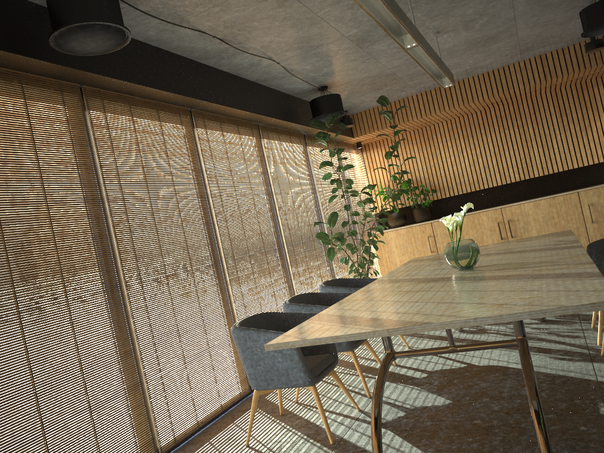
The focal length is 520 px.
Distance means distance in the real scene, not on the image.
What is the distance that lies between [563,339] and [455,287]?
212 cm

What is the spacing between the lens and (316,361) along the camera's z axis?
412cm

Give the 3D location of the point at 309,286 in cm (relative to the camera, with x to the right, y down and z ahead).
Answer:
(10, 83, 724)

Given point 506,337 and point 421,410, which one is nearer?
point 421,410

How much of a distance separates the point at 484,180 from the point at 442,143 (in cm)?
107

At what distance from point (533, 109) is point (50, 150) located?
8.51m

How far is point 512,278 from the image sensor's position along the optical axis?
3.44 meters

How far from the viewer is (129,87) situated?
14.7ft

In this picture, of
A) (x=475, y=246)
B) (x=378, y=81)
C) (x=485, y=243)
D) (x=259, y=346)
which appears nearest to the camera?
(x=259, y=346)

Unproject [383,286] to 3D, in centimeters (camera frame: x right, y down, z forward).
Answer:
(70, 52, 451)

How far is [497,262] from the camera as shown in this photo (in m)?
4.44

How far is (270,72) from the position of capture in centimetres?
624

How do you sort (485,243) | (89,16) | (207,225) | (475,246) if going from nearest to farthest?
(89,16), (475,246), (207,225), (485,243)

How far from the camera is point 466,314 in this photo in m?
2.66

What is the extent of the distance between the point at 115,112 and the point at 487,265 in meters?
3.42

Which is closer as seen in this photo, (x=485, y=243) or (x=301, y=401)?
(x=301, y=401)

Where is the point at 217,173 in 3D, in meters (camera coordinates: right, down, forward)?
(-0.93, -0.59, 5.74)

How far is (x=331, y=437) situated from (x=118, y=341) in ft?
5.78

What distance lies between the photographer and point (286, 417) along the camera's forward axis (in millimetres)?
4523

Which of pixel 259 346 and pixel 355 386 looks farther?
pixel 355 386

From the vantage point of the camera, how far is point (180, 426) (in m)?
4.44

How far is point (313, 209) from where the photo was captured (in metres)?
7.92

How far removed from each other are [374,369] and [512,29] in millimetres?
4588
